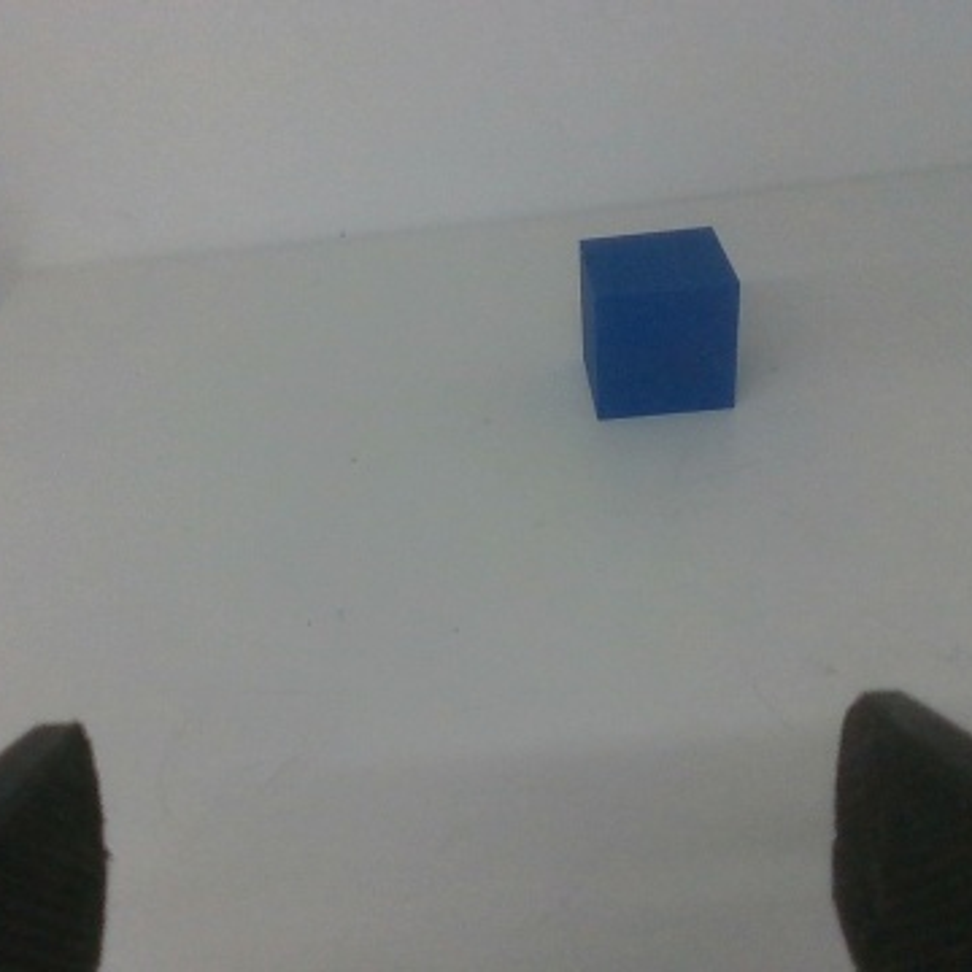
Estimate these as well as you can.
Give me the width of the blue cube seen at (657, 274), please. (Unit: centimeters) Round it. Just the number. 5
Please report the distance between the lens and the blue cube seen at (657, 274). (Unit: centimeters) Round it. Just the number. 43
